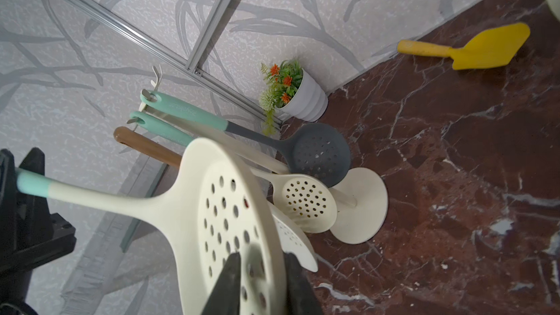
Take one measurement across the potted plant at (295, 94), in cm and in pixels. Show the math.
Physical size ≈ 18.6 cm
Opposite edges: (259, 100), (322, 90)
Size in pixels = √((322 − 259)² + (100 − 90)²) = 64 px
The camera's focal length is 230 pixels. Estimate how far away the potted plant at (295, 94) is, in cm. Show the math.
Distance from the camera = focal length × physical size / size in pixels = 230 × 18.6 / 64 = 66.8 cm
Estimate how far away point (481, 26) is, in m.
0.387
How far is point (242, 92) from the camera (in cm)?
85.5
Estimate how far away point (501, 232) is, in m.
0.261
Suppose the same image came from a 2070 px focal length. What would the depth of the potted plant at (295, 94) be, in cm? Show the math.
Distance from the camera = focal length × physical size / size in pixels = 2070 × 18.6 / 64 = 601.6 cm
